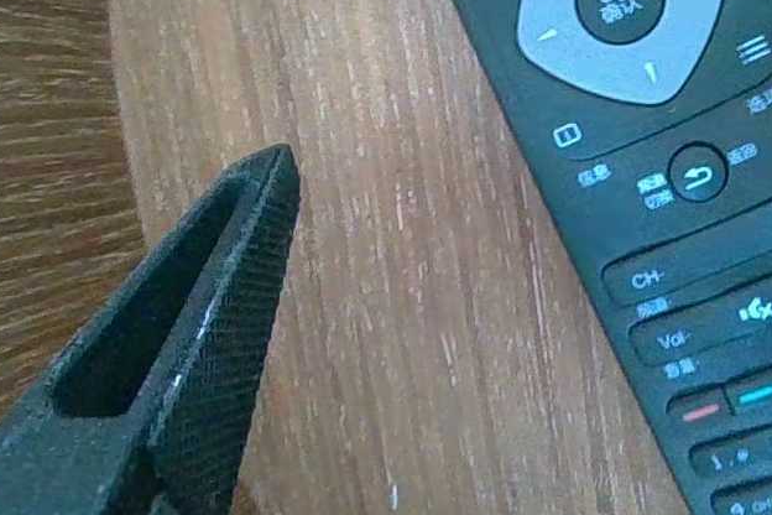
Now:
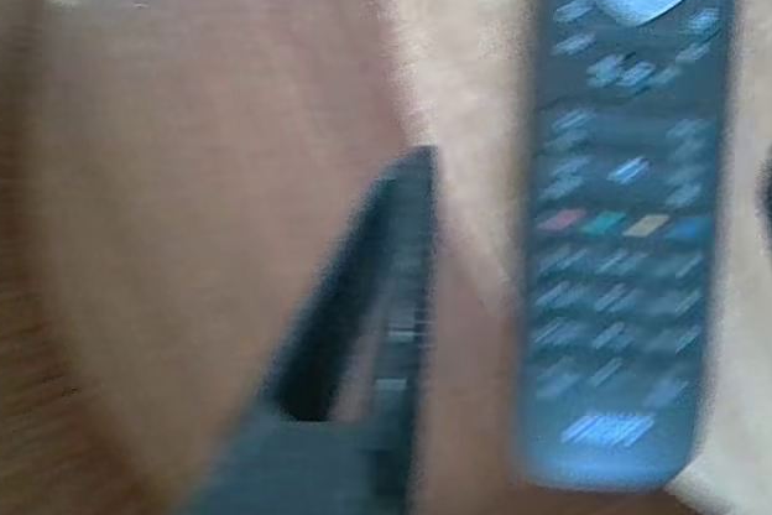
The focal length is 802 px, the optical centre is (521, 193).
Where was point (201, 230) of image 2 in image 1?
[411, 9]
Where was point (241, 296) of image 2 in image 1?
[456, 162]
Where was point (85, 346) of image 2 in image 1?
[164, 167]
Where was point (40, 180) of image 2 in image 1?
out of view
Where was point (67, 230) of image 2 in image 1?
out of view
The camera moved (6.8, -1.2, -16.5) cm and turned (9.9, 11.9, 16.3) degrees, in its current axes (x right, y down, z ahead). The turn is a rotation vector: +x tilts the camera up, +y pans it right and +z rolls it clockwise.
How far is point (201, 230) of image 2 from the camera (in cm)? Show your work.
Match in image 1: (411, 9)
Lens distortion: small
Without the rotation = (411, 9) rotated by (-9.9, -11.9, -16.3) degrees = (210, 207)
Shift in y = 207 - 230 = -23 px
Pixels from centre = 207 - 193 = 14 px
Depth = (focal length * move down - pixels from centre * move ahead) / shift = (802 * (-1.2) - 14 * (-16.5)) / (-23) = (-962.4 - (-231)) / (-23) = -731.4 / (-23) = 31.8 cm
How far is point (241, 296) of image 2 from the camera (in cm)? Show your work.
Match in image 1: (456, 162)
Lens distortion: small
Without the rotation = (456, 162) rotated by (-9.9, -11.9, -16.3) degrees = (297, 347)
Shift in x = 297 - 241 = 56 px
Pixels from centre = 297 - 521 = -224 px
Depth = (focal length * move right - pixels from centre * move ahead) / shift = (802 * 6.8 - (-224) * (-16.5)) / 56 = (5453.6 - 3696) / 56 = 1757.6 / 56 = 31.4 cm
